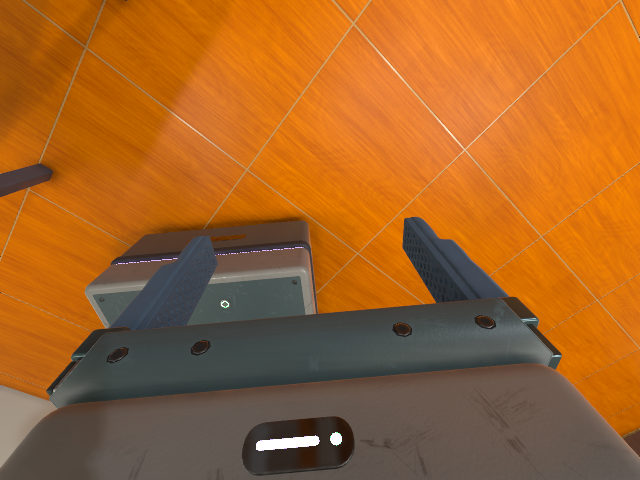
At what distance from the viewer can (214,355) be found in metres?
0.07

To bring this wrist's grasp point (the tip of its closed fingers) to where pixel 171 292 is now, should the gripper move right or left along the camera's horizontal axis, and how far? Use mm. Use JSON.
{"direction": "left", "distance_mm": 54}

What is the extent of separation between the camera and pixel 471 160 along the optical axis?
0.71 metres

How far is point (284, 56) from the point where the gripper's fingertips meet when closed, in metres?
0.58

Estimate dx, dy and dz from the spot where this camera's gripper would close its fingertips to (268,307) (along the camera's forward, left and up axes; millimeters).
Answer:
(410, 99, -138)

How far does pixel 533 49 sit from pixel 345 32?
41.1cm

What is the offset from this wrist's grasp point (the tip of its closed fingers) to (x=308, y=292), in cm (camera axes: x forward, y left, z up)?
(39.9, 1.7, -10.5)

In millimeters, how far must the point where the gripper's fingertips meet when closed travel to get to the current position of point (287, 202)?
593

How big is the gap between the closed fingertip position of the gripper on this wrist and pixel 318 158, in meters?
0.57

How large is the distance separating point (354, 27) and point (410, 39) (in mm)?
121

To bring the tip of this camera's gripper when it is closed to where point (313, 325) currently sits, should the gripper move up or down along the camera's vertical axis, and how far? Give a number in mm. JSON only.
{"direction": "down", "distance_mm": 21}

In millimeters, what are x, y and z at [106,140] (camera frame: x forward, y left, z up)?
(651, 499, 233)

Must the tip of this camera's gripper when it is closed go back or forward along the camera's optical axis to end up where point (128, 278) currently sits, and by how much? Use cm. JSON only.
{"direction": "forward", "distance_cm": 38.5}

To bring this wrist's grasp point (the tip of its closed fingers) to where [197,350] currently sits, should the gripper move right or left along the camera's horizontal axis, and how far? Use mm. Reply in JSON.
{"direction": "left", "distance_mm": 23}

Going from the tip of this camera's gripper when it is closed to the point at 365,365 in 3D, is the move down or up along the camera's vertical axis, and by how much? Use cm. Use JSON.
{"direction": "down", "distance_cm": 2.7}

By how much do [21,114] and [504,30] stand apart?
3.490 feet

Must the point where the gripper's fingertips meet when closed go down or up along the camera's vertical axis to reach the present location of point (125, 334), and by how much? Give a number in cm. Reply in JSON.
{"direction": "down", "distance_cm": 2.5}

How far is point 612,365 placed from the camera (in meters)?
1.13

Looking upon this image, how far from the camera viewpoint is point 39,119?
2.050 ft

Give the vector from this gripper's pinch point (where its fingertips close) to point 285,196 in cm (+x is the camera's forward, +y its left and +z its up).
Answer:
(57.0, 8.4, 11.6)
